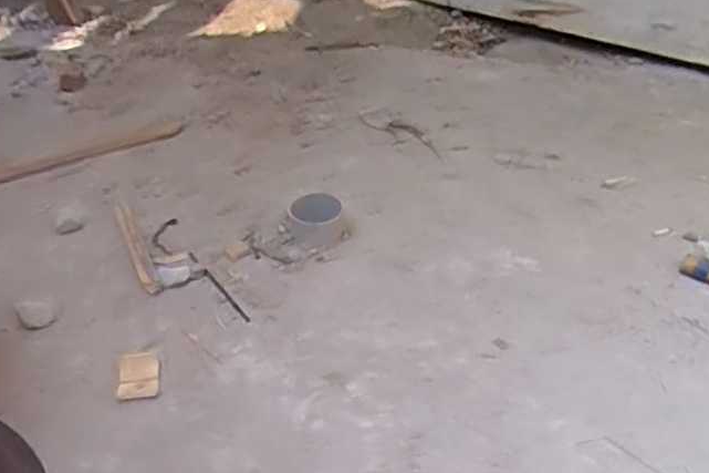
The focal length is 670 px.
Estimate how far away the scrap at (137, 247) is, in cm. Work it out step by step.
Edges: (119, 202), (154, 294)
Actual size ~ 15.9 cm
Apparent size = sqrt((154 - 119)**2 + (294 - 202)**2) = 98 px
Distance = focal length * actual size / apparent size = 670 * 15.9 / 98 = 108.7 cm
